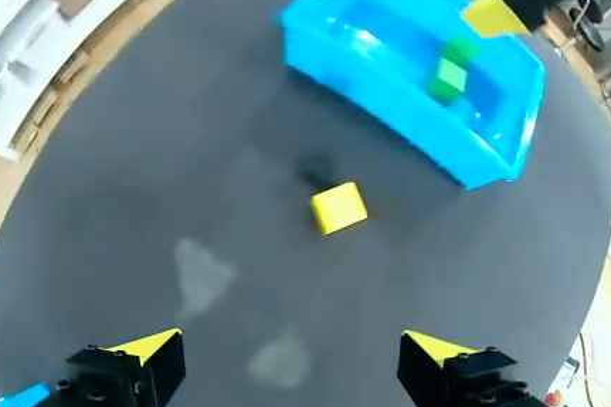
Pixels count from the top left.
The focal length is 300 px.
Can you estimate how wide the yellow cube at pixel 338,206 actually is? 3.7 cm.
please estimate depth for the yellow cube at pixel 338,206 21.9 cm.
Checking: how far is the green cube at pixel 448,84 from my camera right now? 22.8 cm.
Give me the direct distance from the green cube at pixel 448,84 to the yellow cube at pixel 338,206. 16.3 cm.
